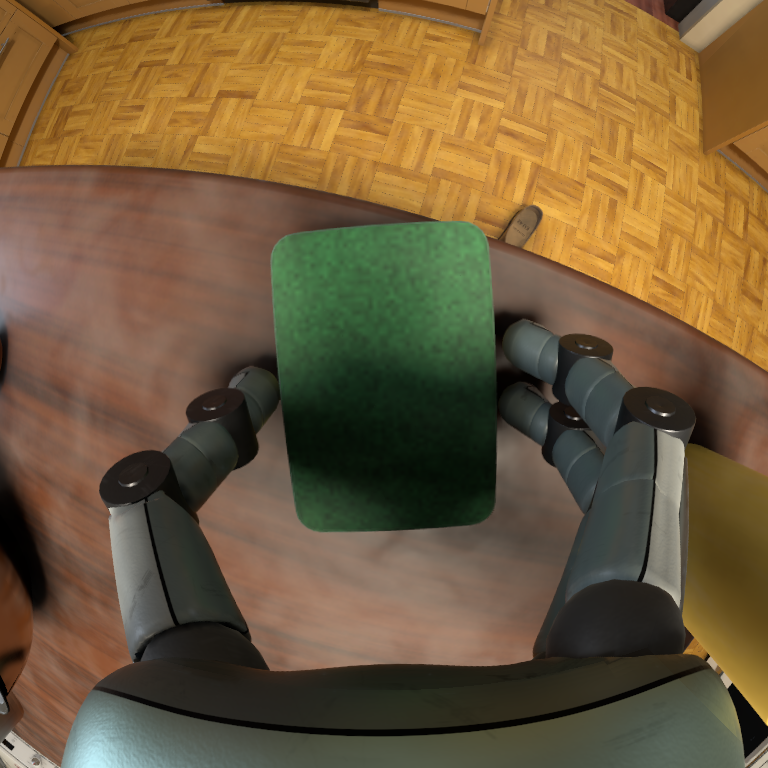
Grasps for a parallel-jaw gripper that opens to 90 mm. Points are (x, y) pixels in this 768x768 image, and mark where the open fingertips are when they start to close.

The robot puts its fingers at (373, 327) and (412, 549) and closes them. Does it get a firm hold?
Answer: No

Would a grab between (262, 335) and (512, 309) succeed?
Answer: Yes

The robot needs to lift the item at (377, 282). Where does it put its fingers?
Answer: [[268, 383], [508, 368]]

